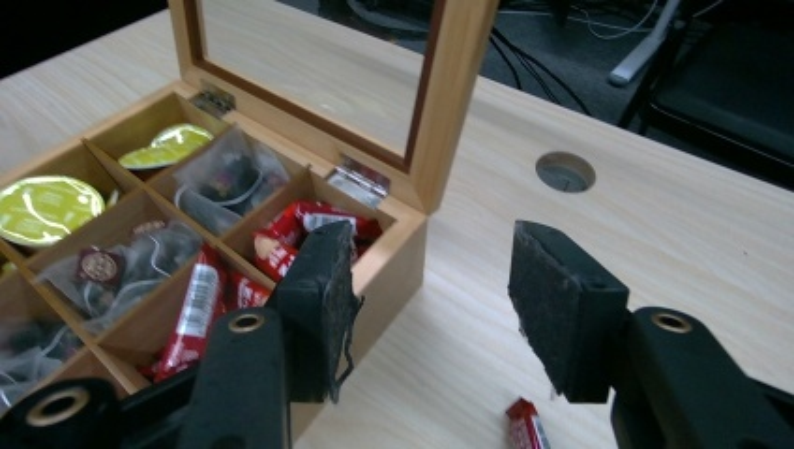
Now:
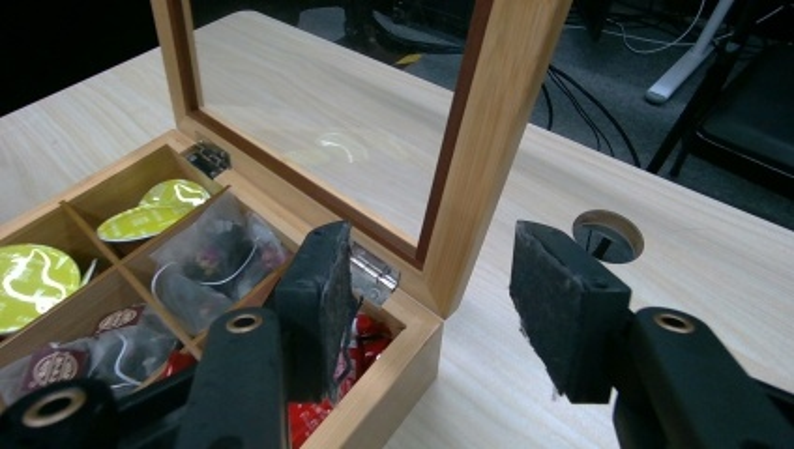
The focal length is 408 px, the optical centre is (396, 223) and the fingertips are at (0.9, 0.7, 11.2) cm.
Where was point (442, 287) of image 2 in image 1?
[425, 188]
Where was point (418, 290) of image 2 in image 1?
[406, 192]
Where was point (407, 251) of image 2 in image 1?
[396, 159]
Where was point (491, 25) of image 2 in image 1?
out of view
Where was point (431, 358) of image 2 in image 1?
[419, 253]
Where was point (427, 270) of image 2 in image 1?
[412, 174]
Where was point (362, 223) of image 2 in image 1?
[358, 141]
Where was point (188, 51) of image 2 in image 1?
[194, 3]
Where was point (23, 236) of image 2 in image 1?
[51, 168]
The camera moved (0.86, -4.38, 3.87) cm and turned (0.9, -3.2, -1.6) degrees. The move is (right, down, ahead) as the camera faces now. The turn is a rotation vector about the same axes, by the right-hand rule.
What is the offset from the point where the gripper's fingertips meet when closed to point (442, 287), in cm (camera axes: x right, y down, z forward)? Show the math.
In image 1: (425, 188)
Lens distortion: small
With the camera's turn undone = (425, 188) rotated by (-0.9, 3.2, 1.6) degrees = (449, 195)
Parallax in y = 195 - 287 = -92 px
Pixels from centre = 195 - 223 = -28 px
Depth = (focal length · move down - pixels from centre · move ahead) / parallax = (408 · (-4.38) - (-28) · 3.87) / (-92) = (-1787.04 - (-108.36)) / (-92) = -1678.68 / (-92) = 18.2 cm
Right of the camera = (x - centre x) · depth / focal length = (442 - 396) · 18.2 / 408 = 2.1 cm
Down from the camera = (y - centre y) · depth / focal length = (287 - 223) · 18.2 / 408 = 2.9 cm
Offset = (right, down, depth) - fingertips = (2.1, 2.9, 18.2) - (0.9, 0.7, 11.2) = (1.2, 2.2, 7.0) cm
Between the fingers? no
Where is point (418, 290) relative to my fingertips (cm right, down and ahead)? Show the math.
In image 1: (406, 192)
Lens distortion: small
With the camera's turn undone = (406, 192) rotated by (-0.9, 3.2, 1.6) degrees = (430, 199)
Parallax in y = 199 - 290 = -91 px
Pixels from centre = 199 - 223 = -24 px
Depth = (focal length · move down - pixels from centre · move ahead) / parallax = (408 · (-4.38) - (-24) · 3.87) / (-91) = (-1787.04 - (-92.88)) / (-91) = -1694.16 / (-91) = 18.6 cm
Right of the camera = (x - centre x) · depth / focal length = (418 - 396) · 18.6 / 408 = 1.0 cm
Down from the camera = (y - centre y) · depth / focal length = (290 - 223) · 18.6 / 408 = 3.1 cm
Offset = (right, down, depth) - fingertips = (1.0, 3.1, 18.6) - (0.9, 0.7, 11.2) = (0.1, 2.4, 7.4) cm
Between the fingers? no
